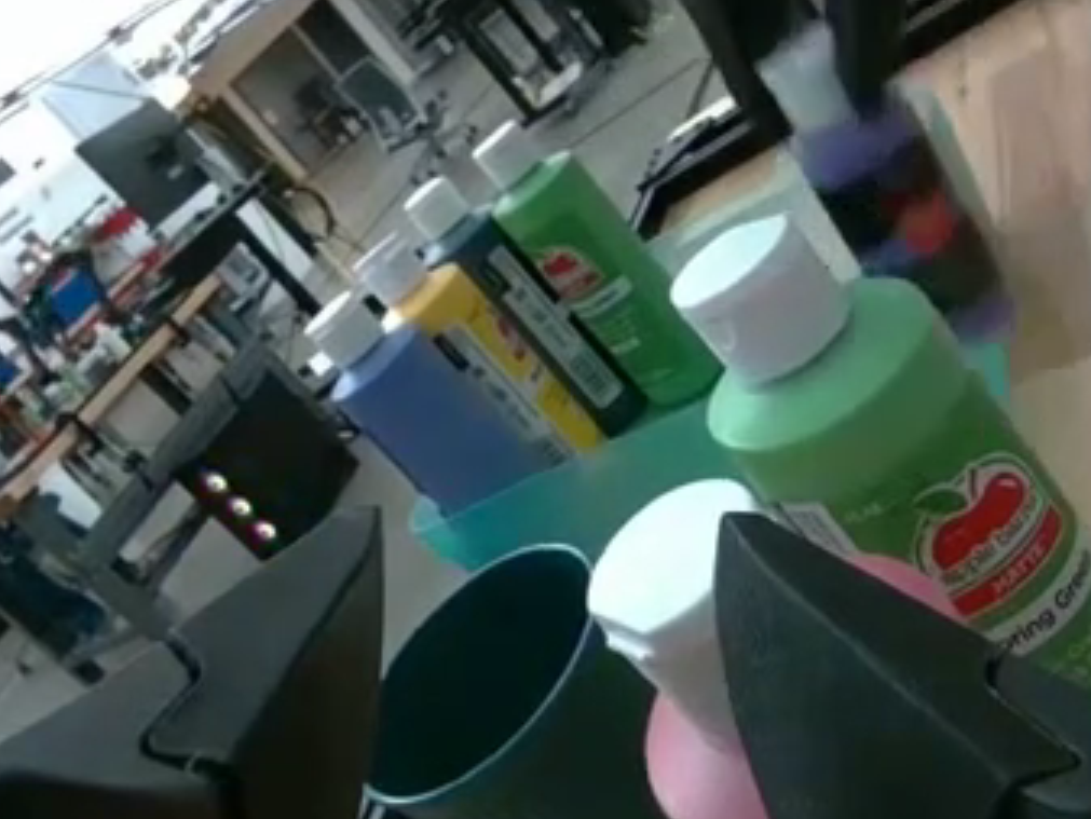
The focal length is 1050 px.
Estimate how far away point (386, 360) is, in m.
0.44
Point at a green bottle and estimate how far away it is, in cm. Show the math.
Pixel: (555, 215)
Endpoints: (561, 294), (633, 234)
Span in the image = √((633 − 561)² + (294 − 234)²) = 94 px
Real span ≈ 4.6 cm
Depth = focal length × real span / span in the image = 1050 × 4.6 / 94 = 51.4 cm
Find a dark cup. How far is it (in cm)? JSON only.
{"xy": [519, 642], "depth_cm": 30.6}
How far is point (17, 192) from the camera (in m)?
3.97
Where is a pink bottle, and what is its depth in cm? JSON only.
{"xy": [649, 587], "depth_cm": 13.2}
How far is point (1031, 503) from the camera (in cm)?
19.9
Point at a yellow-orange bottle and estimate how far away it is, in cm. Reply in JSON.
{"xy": [435, 299], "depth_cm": 47.9}
